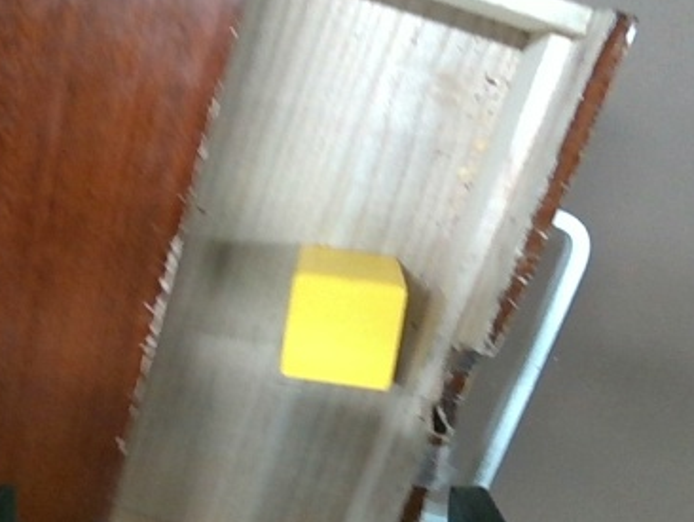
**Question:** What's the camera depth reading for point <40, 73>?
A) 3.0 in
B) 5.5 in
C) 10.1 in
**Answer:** C) 10.1 in

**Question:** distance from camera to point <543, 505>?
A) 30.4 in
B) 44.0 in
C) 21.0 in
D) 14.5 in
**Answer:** C) 21.0 in

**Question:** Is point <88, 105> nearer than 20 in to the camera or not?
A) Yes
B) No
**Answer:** A) Yes

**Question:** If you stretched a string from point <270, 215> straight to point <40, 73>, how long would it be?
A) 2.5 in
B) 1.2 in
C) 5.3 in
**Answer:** C) 5.3 in

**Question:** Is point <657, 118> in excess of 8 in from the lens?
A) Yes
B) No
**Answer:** A) Yes

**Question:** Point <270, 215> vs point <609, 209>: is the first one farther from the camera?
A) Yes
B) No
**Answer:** B) No

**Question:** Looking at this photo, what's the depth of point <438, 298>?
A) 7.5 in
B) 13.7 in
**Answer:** B) 13.7 in

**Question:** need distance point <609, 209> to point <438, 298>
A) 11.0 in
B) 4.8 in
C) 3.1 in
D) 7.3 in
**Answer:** D) 7.3 in

